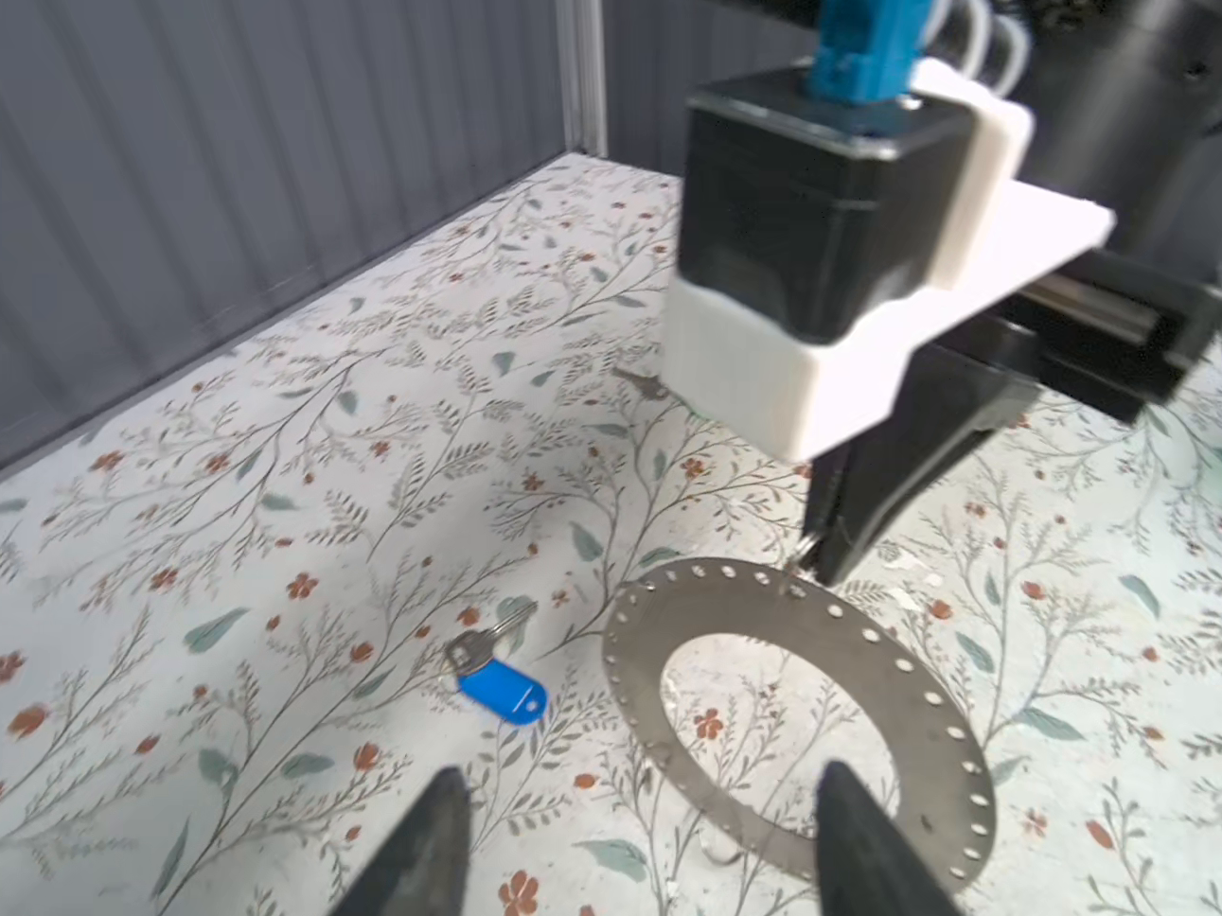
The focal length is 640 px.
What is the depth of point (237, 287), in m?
0.558
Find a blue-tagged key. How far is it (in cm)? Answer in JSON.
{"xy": [489, 681], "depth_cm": 31.7}
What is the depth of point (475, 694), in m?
0.313
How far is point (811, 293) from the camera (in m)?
0.081
